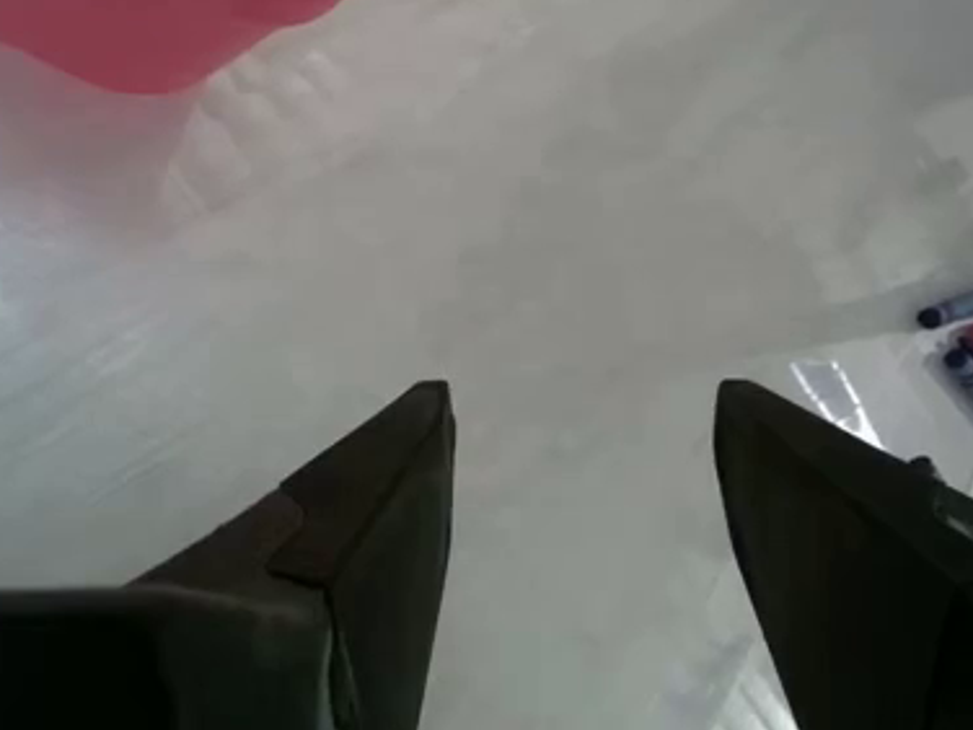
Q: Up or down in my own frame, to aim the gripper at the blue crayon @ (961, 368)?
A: Move down.
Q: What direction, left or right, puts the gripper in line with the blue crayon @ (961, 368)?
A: I'm going with right.
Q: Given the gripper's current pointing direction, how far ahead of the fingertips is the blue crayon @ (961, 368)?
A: That'd be 21.8 cm.
